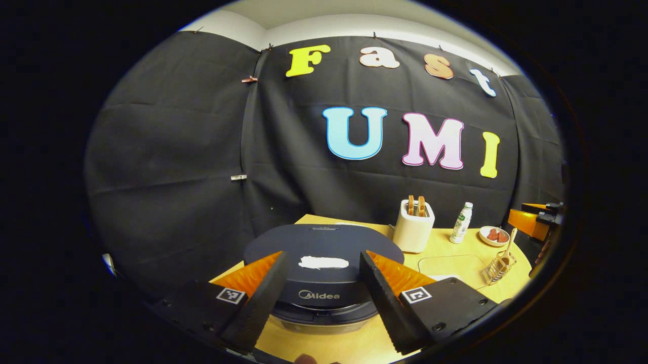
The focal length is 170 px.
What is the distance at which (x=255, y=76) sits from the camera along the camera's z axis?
2.693 ft

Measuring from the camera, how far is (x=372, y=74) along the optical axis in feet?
2.223

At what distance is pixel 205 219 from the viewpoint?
657 mm

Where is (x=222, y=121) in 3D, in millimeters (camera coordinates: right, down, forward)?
(-566, -401, 707)

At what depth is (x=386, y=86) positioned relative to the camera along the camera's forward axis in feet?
2.206

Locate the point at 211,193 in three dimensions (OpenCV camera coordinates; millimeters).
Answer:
(-590, 54, 698)

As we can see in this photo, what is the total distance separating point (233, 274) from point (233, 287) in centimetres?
1.8

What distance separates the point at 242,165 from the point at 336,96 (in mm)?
701

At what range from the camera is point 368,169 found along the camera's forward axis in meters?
0.775

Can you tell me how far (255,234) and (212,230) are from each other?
32.8cm

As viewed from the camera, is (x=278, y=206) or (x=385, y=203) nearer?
(x=385, y=203)

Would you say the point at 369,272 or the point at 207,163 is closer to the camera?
the point at 369,272

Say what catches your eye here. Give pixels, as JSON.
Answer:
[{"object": "shut rice cooker", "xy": [324, 270]}]

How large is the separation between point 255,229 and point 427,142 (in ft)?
3.776

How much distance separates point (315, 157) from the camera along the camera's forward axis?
82.3 centimetres

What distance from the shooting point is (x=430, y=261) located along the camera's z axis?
1.374ft

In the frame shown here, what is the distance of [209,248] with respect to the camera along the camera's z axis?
654 mm
